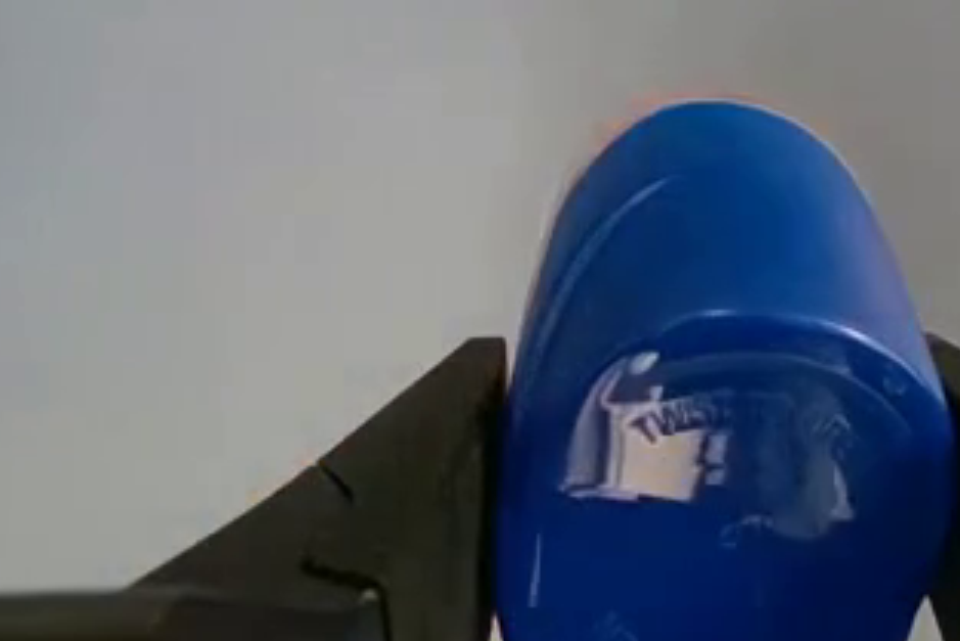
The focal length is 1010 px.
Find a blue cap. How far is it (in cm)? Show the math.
Pixel: (725, 440)
Opposite edges: (504, 440), (955, 440)
Span in the image = 955 − 504 = 451 px
Actual span ≈ 3.7 cm
Distance from the camera = focal length × actual span ÷ span in the image = 1010 × 3.7 ÷ 451 = 8.3 cm
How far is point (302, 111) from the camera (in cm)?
35.0
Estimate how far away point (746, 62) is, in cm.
35.3
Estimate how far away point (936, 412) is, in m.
0.081
